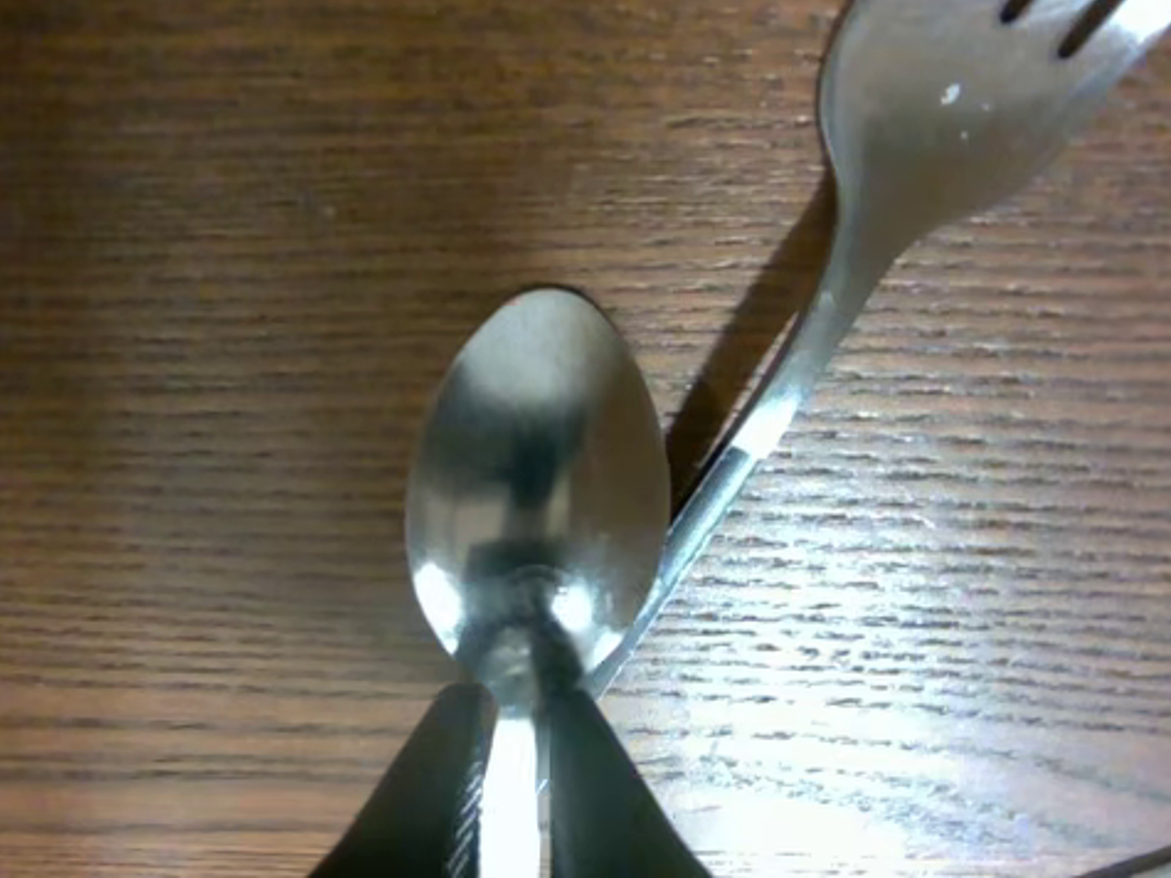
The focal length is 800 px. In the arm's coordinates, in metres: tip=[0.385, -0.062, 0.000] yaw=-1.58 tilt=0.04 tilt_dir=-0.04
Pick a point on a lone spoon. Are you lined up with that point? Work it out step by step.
Lone spoon: at (541, 494)
Where the gripper would land: (506, 716)
Gap right in the image ≈ 0.003 m
Gap up in the image ≈ 0.029 m
Image right, in the arm's axes = (cos(yaw), sin(yaw)) = (cos(-1.58), sin(-1.58)) = (-0.009, -1.000)
Image up, in the arm's axes = (-sin(yaw), cos(yaw)) = (1.000, -0.009)
Move = gap right * image right + gap up * image up = 0.003 * (-0.009, -1.000) + 0.029 * (1.000, -0.009) = (0.029, -0.003) m
New position = tip + move = (0.385, -0.062) + (0.029, -0.003) = (0.414, -0.065) m
Distance to move = sqrt(0.029^2 + (-0.003)^2) = 0.029 m
Lined up (within 0.02 m)? 0.029 >= 0.02, so no
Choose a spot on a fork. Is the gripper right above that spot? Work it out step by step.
Fork: at (938, 114)
Where the gripper would land: (506, 716)
Gap right in the image ≈ 0.040 m
Gap up in the image ≈ 0.067 m
Image right, in the arm's axes = (cos(yaw), sin(yaw)) = (cos(-1.58), sin(-1.58)) = (-0.009, -1.000)
Image up, in the arm's axes = (-sin(yaw), cos(yaw)) = (1.000, -0.009)
Move = gap right * image right + gap up * image up = 0.040 * (-0.009, -1.000) + 0.067 * (1.000, -0.009) = (0.067, -0.041) m
New position = tip + move = (0.385, -0.062) + (0.067, -0.041) = (0.452, -0.103) m
Distance to move = sqrt(0.067^2 + (-0.041)^2) = 0.079 m
Lined up (within 0.02 m)? 0.079 >= 0.02, so no
